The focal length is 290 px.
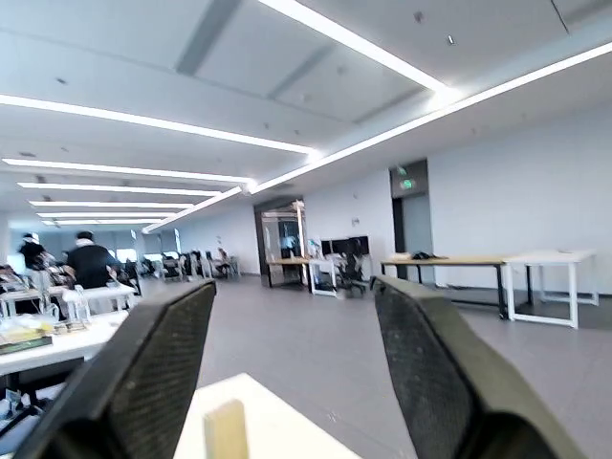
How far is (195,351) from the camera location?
8.2 cm

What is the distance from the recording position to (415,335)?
68 mm

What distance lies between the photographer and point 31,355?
1042mm

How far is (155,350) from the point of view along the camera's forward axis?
65mm

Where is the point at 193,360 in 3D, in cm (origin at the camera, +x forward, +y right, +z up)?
(8.1, -3.0, -2.9)

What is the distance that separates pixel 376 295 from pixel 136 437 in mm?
74

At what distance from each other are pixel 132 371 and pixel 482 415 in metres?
0.065

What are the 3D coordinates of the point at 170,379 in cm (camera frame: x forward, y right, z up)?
(7.0, -3.1, -3.0)

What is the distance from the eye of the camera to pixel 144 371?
6.2 cm

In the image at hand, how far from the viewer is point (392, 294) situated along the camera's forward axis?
82 mm

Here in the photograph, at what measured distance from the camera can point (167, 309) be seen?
2.77 inches

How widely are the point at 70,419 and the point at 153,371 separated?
0.016 metres

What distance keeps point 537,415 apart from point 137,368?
73 millimetres

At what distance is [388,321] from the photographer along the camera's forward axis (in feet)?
0.280

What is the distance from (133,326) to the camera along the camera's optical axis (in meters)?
0.066

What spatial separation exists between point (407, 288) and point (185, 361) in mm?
63

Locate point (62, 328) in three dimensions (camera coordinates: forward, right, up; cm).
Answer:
(136.5, -111.9, -34.0)
